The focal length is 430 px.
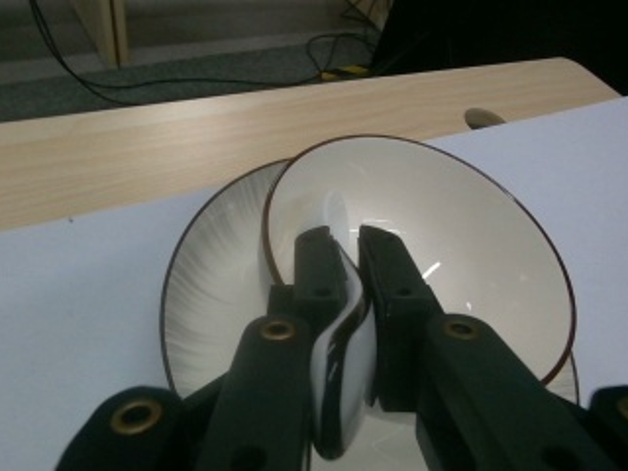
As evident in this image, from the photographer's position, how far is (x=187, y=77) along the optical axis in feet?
4.555

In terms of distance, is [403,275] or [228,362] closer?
[403,275]

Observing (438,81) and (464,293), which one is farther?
(438,81)

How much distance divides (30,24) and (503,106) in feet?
4.975

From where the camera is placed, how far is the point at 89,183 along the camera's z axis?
0.809 feet

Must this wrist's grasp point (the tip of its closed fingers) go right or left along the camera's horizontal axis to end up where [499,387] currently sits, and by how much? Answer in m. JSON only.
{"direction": "right", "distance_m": 0.019}

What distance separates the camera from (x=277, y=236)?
0.476 ft

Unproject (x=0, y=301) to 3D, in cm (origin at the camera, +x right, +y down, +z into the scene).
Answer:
(-12.9, 2.7, 17.2)

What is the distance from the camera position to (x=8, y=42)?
126.1 centimetres

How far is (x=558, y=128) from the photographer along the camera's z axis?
0.378m

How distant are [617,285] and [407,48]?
48.06 inches

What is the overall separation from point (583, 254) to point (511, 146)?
0.335 feet

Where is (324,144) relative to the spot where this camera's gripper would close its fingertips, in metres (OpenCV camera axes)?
(-0.003, -0.044, 0.059)

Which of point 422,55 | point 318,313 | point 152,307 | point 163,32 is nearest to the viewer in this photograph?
point 318,313

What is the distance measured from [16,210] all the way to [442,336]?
239mm

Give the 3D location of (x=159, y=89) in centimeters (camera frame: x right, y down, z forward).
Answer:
(-48.4, -45.9, 132.1)

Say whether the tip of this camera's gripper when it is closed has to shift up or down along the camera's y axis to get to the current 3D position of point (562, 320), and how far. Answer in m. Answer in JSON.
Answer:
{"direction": "down", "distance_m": 0.022}

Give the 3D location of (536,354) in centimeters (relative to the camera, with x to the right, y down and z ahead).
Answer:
(7.7, 4.1, 14.8)

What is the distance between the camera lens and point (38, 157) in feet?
0.811

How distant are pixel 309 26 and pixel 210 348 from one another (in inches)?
72.97

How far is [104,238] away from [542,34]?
46.62 inches

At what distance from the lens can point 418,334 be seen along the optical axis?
0.256 ft

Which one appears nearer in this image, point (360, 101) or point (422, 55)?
point (360, 101)

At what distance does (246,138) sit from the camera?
0.994 feet

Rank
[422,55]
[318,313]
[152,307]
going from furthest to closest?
1. [422,55]
2. [152,307]
3. [318,313]

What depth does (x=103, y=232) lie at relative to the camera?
0.204 meters

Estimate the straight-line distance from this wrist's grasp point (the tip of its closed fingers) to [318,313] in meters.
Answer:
0.038
